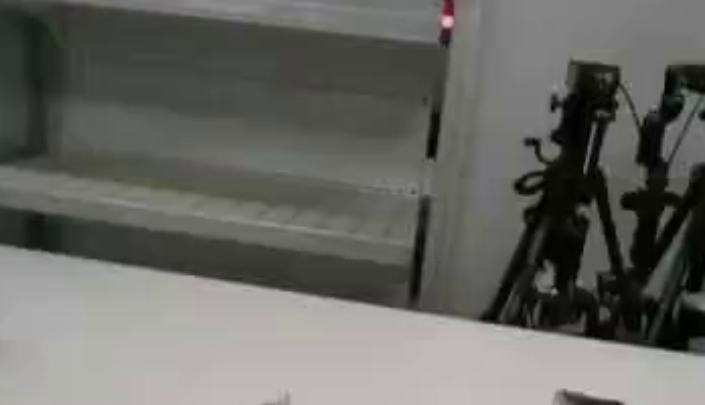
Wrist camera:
Q1. Of the two, the point at column 319, row 144 and the point at column 221, row 286, which one is farther back?
A1. the point at column 319, row 144

Q2. Is the camera closer to the point at column 1, row 33 than to the point at column 195, row 320? Yes or no?
A2. no

Q3. The point at column 319, row 144 from the point at column 221, row 286, distance?
A3. 833 mm

Q4. Does the point at column 276, row 199 lie farther from the camera than the point at column 649, row 377? Yes or no?
A4. yes

Q5. What depth would a depth sensor at the camera report for the point at column 592, row 79?
A5. 1048 mm

Q6. For the log: distance between the point at column 276, row 199 and the point at column 195, row 320?
A6. 755 mm

